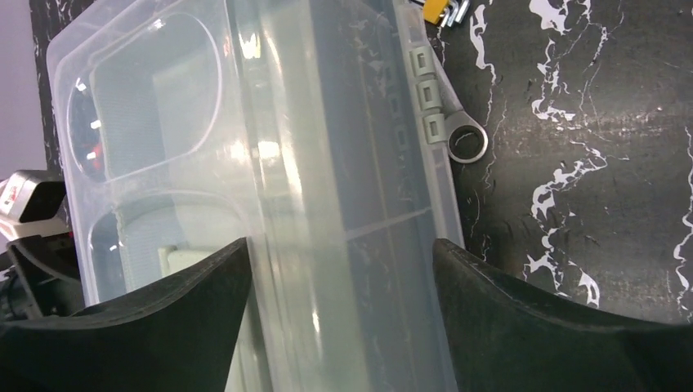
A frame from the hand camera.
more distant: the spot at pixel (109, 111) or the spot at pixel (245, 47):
the spot at pixel (109, 111)
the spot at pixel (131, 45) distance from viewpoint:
0.176 metres
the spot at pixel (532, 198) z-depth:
0.284 metres
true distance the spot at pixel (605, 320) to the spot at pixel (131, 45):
0.217 metres
